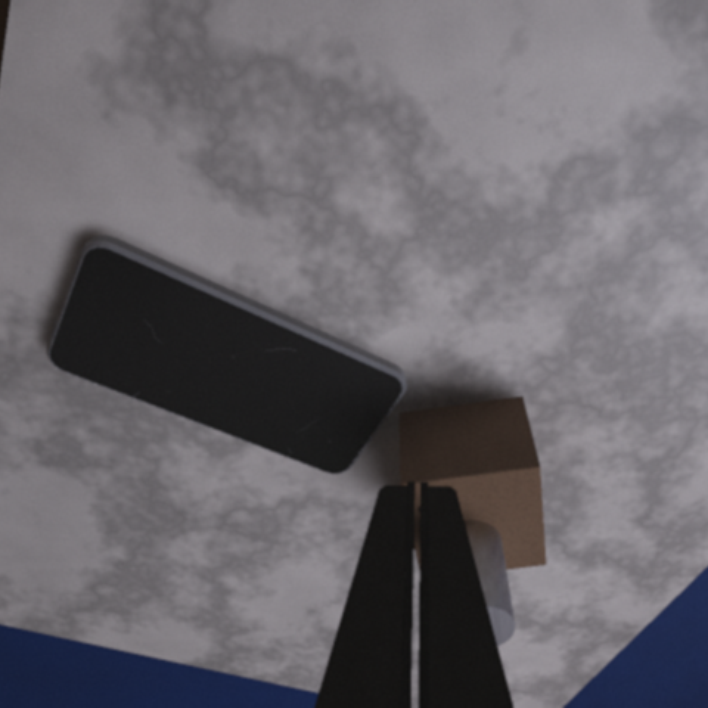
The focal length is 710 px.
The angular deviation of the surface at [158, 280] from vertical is 89°.
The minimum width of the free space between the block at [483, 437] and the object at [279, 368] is 0.006 m.
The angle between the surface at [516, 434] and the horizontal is 90°.
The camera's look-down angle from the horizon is 55°.
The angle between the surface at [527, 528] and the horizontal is 0°.
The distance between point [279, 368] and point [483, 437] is 0.095 m.
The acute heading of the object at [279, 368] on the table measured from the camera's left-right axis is 27°.
